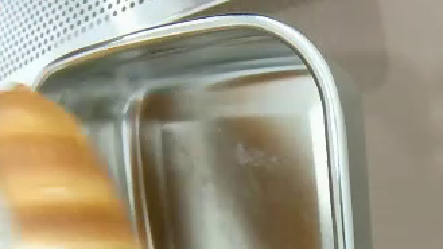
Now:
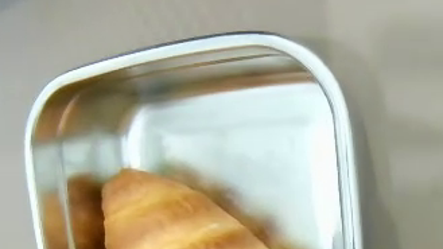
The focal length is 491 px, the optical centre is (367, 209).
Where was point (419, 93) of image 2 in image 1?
[423, 139]
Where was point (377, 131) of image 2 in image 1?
[398, 160]
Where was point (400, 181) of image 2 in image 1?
[411, 190]
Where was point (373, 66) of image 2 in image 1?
[397, 122]
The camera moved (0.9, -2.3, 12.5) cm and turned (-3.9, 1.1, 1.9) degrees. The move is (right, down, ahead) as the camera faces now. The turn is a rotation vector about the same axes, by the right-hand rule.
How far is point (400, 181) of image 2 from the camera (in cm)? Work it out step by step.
In image 1: (411, 190)
Lens distortion: small
Without the rotation = (411, 190) rotated by (3.9, -1.1, -1.9) degrees = (400, 155)
Shift in y = 155 - 181 = -26 px
Pixels from centre = 155 - 209 = -54 px
Depth = (focal length × move down - pixels from centre × move ahead) / shift = (491 × (-2.3) - (-54) × 12.5) / (-26) = (-1129.3 - (-675)) / (-26) = -454.3 / (-26) = 17.5 cm
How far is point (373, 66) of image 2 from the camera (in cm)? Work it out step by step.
In image 1: (397, 122)
Lens distortion: too large to triangulate
Depth by eye ≈ 17.6 cm
